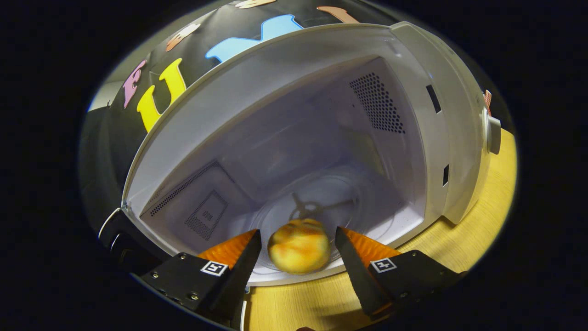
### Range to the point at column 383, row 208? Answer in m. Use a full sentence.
The distance from the camera to the point at column 383, row 208 is 0.143 metres.

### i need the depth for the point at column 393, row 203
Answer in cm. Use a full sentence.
The estimated depth of the point at column 393, row 203 from the camera is 14.0 centimetres.

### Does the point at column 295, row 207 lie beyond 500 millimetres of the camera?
no

